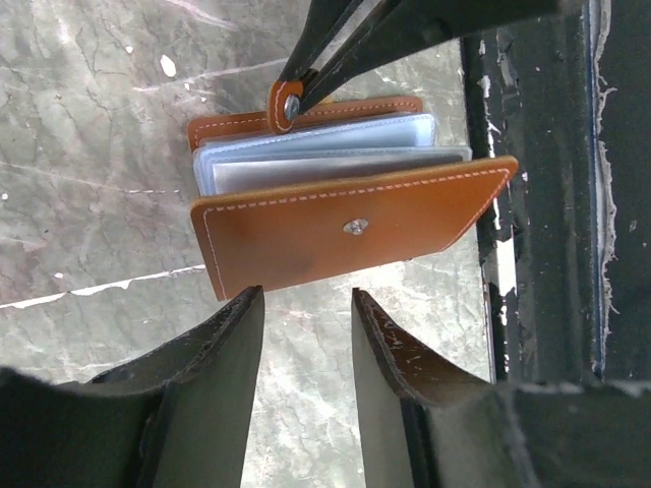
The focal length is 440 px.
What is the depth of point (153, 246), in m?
0.187
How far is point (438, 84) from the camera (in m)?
0.209
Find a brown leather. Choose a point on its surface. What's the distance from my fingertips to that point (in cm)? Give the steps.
Where the fingertips would meet: pixel (307, 298), depth ≈ 14.9 cm
Brown leather: pixel (277, 243), depth ≈ 14.7 cm
Ahead = object depth − fingertip depth = 14.7 − 14.9 = -0.2 cm
Right of the fingertips ≈ -1.0 cm
Down from the fingertips ≈ -1.9 cm
Total distance = √(ahead² + right² + down²) = √((-0.2)² + (-1.0)² + (-1.9)²) = 2.2 cm
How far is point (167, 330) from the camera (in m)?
0.194
